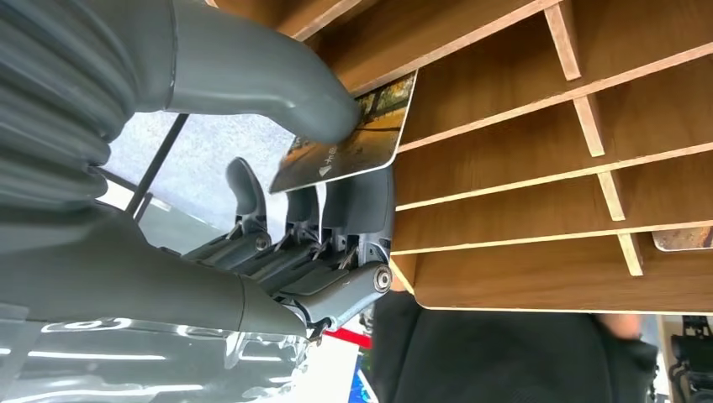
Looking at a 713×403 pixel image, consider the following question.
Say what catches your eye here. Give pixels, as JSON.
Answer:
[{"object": "yellow-green card", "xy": [349, 143]}]

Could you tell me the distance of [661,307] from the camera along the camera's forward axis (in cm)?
15.5
